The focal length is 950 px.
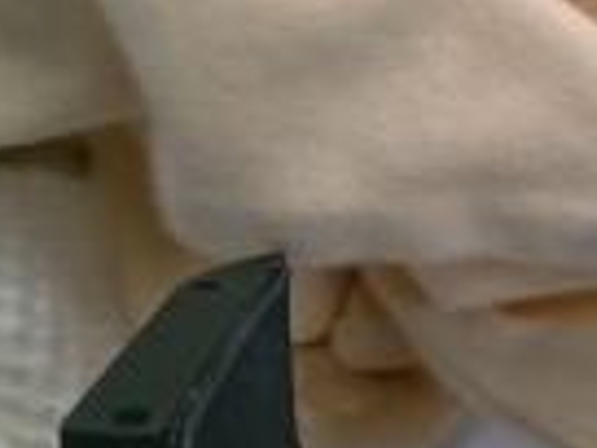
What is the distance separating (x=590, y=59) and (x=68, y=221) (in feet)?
0.265

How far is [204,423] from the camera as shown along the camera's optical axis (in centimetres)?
7.4

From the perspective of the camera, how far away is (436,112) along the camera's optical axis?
0.299 feet

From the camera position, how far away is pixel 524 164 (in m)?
0.091

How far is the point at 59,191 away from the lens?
0.466 ft

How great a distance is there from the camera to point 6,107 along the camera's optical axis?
135 millimetres

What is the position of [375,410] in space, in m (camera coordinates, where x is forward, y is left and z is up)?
(0.145, -0.012, -0.029)

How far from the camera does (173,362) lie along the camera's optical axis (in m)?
0.081

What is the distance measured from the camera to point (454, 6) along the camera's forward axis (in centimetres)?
8.9

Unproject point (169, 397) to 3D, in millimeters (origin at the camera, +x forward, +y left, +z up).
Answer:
(75, 10, -13)

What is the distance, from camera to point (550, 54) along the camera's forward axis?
0.089 metres

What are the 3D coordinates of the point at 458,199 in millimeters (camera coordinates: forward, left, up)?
(92, -16, 2)

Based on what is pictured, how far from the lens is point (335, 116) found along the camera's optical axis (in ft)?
0.302

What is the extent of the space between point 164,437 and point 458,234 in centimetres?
3.7

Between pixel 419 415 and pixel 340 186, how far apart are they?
0.068m

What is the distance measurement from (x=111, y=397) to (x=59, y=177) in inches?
2.83
